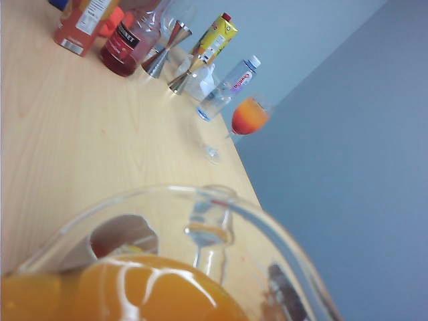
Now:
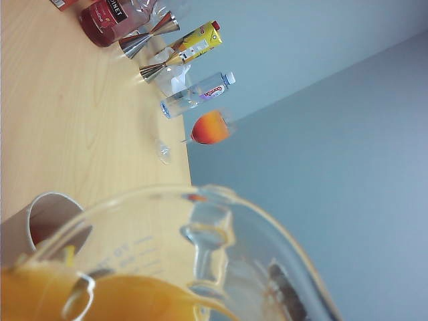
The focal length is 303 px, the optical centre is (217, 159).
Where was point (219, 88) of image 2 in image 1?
[247, 75]
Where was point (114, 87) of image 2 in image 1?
[149, 109]
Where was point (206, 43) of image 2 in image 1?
[222, 37]
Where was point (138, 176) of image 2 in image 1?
[193, 182]
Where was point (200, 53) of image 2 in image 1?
[220, 49]
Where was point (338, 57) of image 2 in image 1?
[367, 0]
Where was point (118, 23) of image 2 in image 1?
[134, 49]
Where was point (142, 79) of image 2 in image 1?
[173, 93]
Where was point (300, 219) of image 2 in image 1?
[377, 181]
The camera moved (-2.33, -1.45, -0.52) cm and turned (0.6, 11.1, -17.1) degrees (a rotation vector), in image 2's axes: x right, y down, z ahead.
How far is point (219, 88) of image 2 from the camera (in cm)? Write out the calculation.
In image 1: (247, 75)
Lens distortion: small
Corrected for the turn = (247, 75) rotated by (-0.6, -11.1, 17.1) degrees = (212, 83)
Shift in x = 212 - 219 = -7 px, too small to triangulate
Depth ≈ 88.4 cm
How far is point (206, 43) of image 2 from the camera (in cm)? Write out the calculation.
In image 1: (222, 37)
Lens distortion: small
Corrected for the turn = (222, 37) rotated by (-0.6, -11.1, 17.1) degrees = (199, 38)
Shift in x = 199 - 206 = -7 px, too small to triangulate
Depth ≈ 105.5 cm
